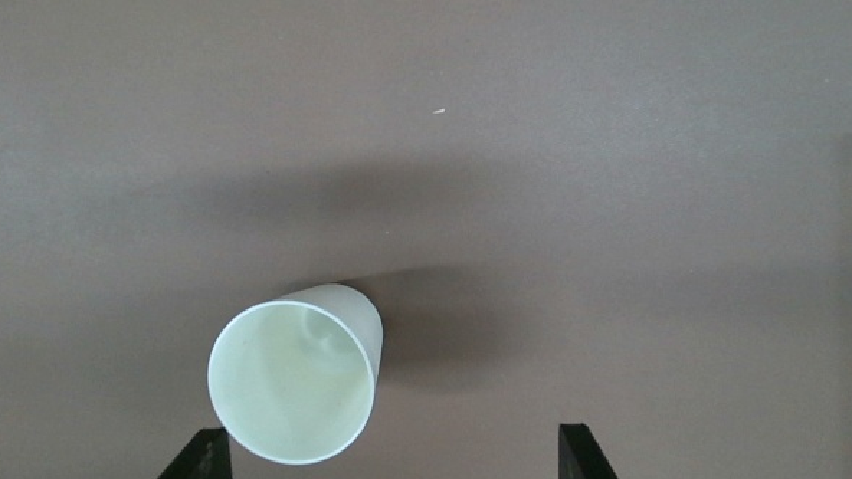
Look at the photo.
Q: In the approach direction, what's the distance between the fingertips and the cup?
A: Approx. 13 cm
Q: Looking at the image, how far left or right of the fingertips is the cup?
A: Left: 6 cm
